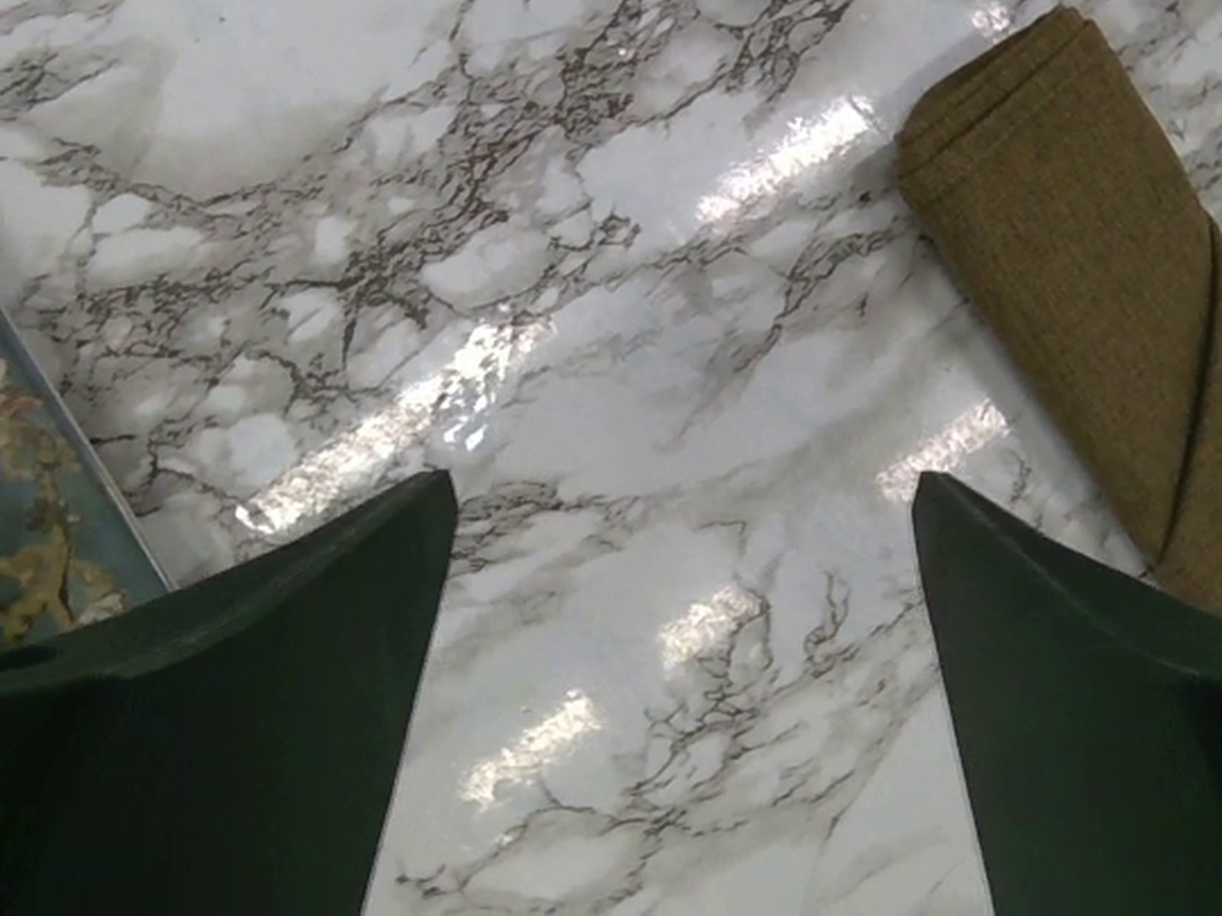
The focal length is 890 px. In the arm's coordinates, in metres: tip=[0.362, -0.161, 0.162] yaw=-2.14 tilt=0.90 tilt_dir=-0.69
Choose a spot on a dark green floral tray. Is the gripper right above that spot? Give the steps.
Dark green floral tray: at (69, 563)
Going straight down, the gripper lands at: (633, 449)
Offset right in the picture ~ -0.168 m
Offset up in the picture ~ -0.032 m
Picture right, in the arm's axes = (cos(yaw), sin(yaw)) = (cos(-2.14), sin(-2.14)) = (-0.539, -0.842)
Picture up, in the arm's axes = (-sin(yaw), cos(yaw)) = (0.842, -0.539)
Move = offset right * picture right + offset up * picture up = -0.168 * (-0.539, -0.842) + (-0.032) * (0.842, -0.539) = (0.064, 0.159) m
Target = tip + move = (0.362, -0.161) + (0.064, 0.159) = (0.426, -0.002) m
Length of the move = sqrt(0.064**2 + 0.159**2) = 0.171 m
Lined up (within 0.02 m)? 0.171 >= 0.02, so no
